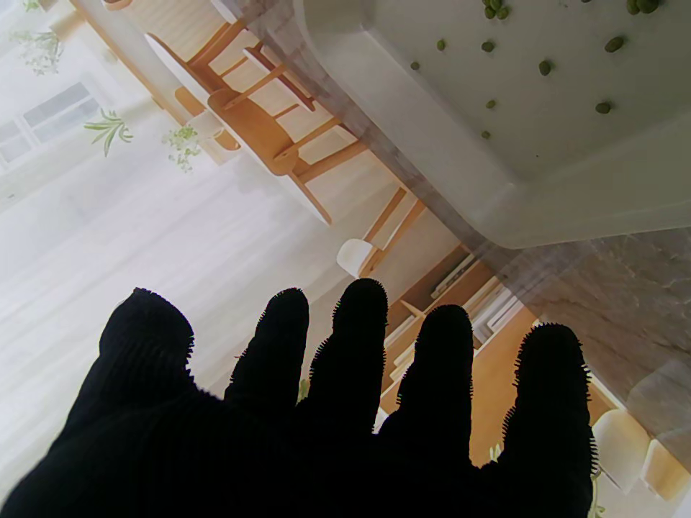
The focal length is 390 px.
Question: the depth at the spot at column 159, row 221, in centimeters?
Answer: 49.0 centimeters.

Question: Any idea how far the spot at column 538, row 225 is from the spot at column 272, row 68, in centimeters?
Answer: 48.8 centimeters.

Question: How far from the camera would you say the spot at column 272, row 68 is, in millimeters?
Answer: 587 millimeters.

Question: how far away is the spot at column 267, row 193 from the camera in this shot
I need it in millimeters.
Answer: 515 millimeters.

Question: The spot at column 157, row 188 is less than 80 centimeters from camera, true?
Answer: Yep.

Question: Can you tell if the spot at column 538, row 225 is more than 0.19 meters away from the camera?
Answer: Yep.

